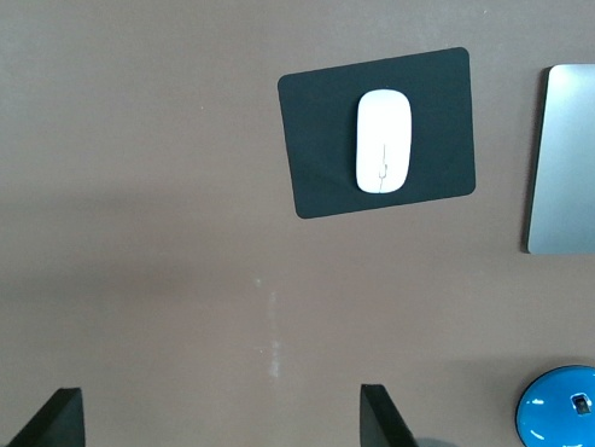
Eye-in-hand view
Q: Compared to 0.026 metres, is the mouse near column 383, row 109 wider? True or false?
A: True
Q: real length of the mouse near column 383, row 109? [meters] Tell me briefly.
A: 0.111 metres end to end.
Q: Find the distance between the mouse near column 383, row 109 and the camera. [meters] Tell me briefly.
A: Estimated at 0.499 metres.
